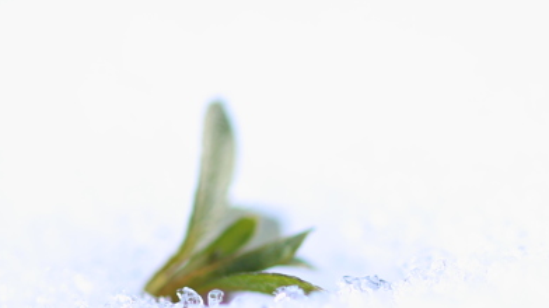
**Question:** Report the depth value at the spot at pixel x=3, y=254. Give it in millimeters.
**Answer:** 189

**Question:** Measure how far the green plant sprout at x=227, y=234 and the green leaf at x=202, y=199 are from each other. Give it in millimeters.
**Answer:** 6

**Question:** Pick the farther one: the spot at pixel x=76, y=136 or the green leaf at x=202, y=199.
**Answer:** spot at pixel x=76, y=136

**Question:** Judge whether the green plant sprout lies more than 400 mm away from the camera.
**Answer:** No.

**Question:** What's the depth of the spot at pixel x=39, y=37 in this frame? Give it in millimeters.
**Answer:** 232

